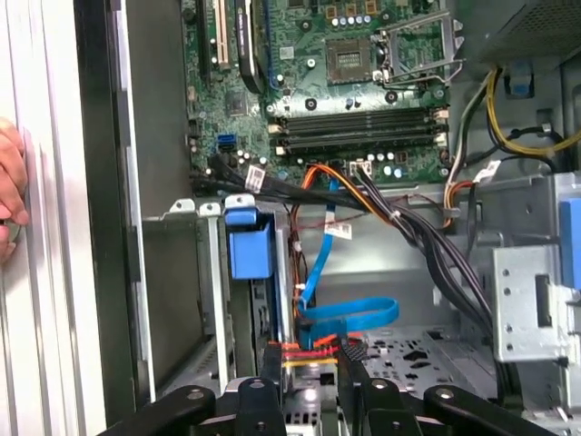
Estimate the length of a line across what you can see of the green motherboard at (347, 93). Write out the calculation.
True size: about 24.5 cm
Endpoints: (187, 93), (447, 93)
Size in pixels = 447 - 187 = 260 px
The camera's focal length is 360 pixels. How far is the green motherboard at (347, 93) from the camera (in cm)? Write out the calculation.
Depth = focal length * true size / size in pixels = 360 * 24.5 / 260 = 33.9 cm
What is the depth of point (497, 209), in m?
0.249
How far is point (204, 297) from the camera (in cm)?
36.7
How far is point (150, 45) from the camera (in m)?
0.267
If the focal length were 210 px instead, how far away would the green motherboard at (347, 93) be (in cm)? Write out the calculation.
Depth = focal length * true size / size in pixels = 210 * 24.5 / 260 = 19.8 cm
